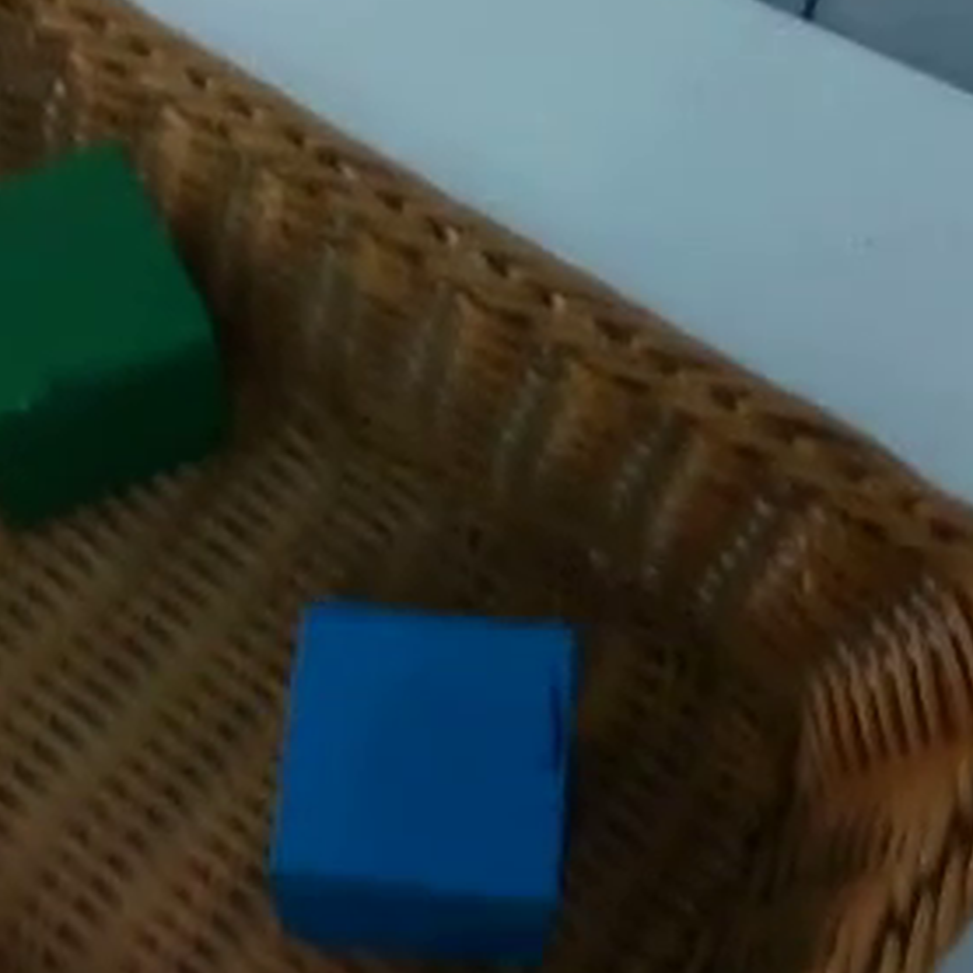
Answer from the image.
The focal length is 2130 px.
1. Pulling the green cube located at (61, 320) toward the side edge of the photo it's farthest from: left or right?
right
2. Imagine a barrier running down the right edge of the frame. Which would be nearer to it sideways, the blue cube located at (425, 747) or the green cube located at (61, 320)?
the blue cube
